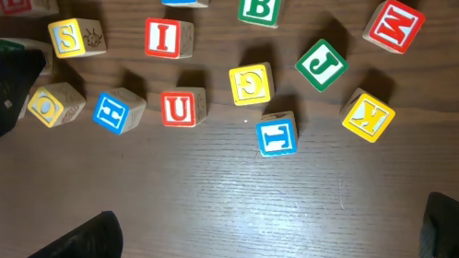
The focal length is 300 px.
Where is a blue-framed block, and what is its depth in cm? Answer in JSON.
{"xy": [111, 111], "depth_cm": 26.7}
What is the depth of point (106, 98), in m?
0.265
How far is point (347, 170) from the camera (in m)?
0.277
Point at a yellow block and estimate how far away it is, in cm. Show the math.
Position in the image: (370, 117)
Opposite edges: (352, 107), (385, 129)
Span in pixels = √((385 − 352)² + (129 − 107)²) = 40 px
Actual span ≈ 3.1 cm
Depth = focal length × actual span / span in pixels = 300 × 3.1 / 40 = 23.2 cm
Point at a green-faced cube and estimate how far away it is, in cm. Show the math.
Position in the image: (321, 64)
Opposite edges: (307, 51), (335, 79)
Span in pixels = √((335 − 307)² + (79 − 51)²) = 40 px
Actual span ≈ 3.0 cm
Depth = focal length × actual span / span in pixels = 300 × 3.0 / 40 = 22.5 cm
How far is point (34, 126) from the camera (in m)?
0.321
